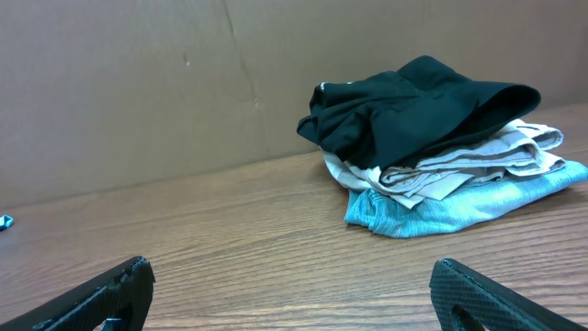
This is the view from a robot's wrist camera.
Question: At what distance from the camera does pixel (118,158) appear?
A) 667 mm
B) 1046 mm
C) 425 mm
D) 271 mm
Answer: A

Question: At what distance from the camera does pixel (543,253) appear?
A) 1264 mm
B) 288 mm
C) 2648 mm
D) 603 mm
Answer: B

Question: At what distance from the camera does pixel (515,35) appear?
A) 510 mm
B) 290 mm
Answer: A

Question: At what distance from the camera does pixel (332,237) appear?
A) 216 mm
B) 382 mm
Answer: B

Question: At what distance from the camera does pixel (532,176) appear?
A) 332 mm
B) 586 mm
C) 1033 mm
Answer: A

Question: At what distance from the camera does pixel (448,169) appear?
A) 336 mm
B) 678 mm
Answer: A

